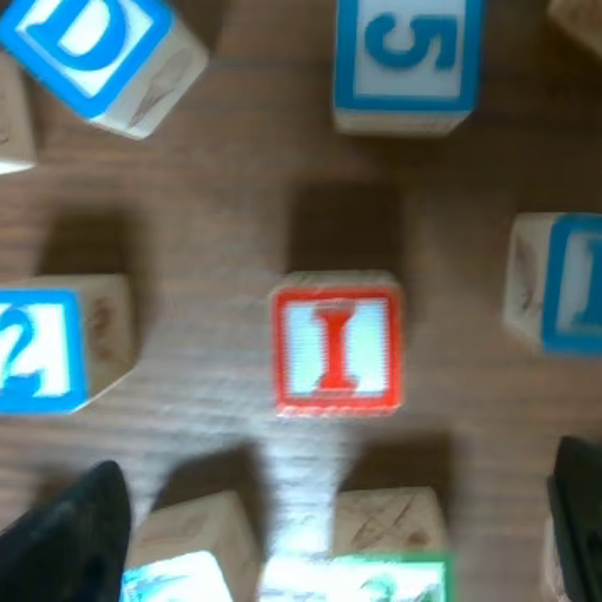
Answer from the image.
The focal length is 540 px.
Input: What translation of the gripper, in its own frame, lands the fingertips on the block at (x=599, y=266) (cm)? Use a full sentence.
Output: Measured from the fingertips in the gripper's own frame, the block at (x=599, y=266) lies 6.0 cm to the right, 2.8 cm up and 3.9 cm forward.
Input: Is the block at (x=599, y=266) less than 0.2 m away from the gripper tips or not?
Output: yes
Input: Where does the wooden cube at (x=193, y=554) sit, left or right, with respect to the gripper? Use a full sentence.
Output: In the photo, the wooden cube at (x=193, y=554) is found to the left of the gripper.
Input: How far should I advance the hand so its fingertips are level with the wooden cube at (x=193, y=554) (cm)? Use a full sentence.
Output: Counting only the direction the gripper points, the wooden cube at (x=193, y=554) is ahead of the jaw tips by 2.4 cm.
